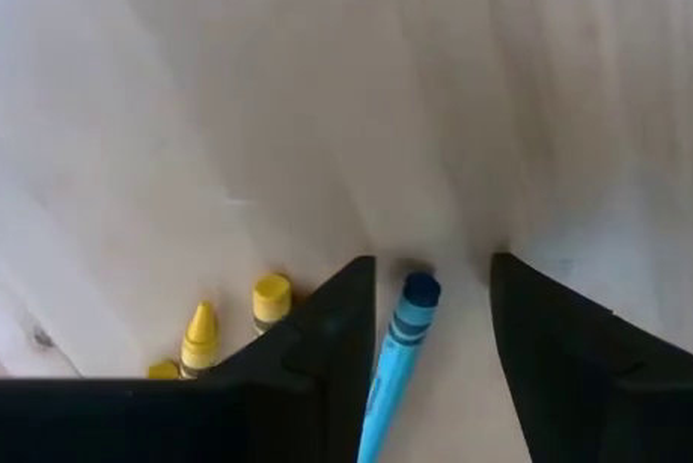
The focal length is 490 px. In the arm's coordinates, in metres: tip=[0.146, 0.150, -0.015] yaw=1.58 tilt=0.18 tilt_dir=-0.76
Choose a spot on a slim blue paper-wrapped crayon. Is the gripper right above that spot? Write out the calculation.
Slim blue paper-wrapped crayon: pixel (404, 350)
Spot straight below the gripper: (438, 280)
Error right in the picture ≈ -0.007 m
Error up in the picture ≈ -0.013 m
Picture right, in the arm's axes = (cos(yaw), sin(yaw)) = (cos(1.58), sin(1.58)) = (-0.009, 1.000)
Picture up, in the arm's axes = (-sin(yaw), cos(yaw)) = (-1.000, -0.009)
Move = error right × picture right + error up × picture up = -0.007 × (-0.009, 1.000) + (-0.013) × (-1.000, -0.009) = (0.013, -0.007) m
Target = tip + move = (0.146, 0.150) + (0.013, -0.007) = (0.159, 0.143) m
Distance to move = √(0.013² + (-0.007)²) = 0.015 m
Lined up (within 0.02 m)? 0.015 < 0.02, so yes
